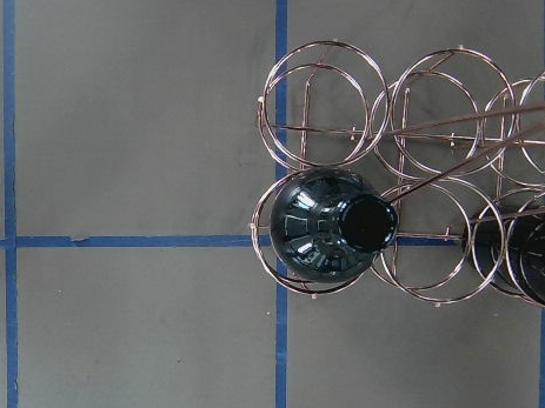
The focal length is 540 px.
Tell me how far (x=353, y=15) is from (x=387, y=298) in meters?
0.251

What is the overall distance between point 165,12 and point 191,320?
0.274 m

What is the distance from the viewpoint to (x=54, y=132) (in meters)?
0.477

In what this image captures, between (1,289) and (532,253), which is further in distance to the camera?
(1,289)

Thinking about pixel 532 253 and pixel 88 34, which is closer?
pixel 532 253

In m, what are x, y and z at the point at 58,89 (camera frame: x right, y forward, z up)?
(-0.190, 0.477, 0.101)

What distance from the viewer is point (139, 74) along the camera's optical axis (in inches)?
18.93

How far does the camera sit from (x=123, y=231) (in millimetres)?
479

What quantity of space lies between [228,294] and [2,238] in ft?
0.687

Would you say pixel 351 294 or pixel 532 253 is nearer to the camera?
pixel 532 253

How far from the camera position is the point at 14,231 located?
47.5 centimetres

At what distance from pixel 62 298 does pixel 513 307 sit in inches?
15.90

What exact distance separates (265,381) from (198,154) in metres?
0.213

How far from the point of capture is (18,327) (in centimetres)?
47.4

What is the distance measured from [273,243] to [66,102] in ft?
0.842

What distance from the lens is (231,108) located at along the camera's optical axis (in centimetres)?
48.5

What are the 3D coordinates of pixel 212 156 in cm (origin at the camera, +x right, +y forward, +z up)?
(-5.3, 48.4, 4.2)

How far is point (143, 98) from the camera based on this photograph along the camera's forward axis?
1.578 feet

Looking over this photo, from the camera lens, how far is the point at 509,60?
49.7 centimetres

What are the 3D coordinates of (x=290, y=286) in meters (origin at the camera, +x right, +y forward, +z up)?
(0.014, 0.436, -0.066)

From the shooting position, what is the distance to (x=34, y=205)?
476 mm
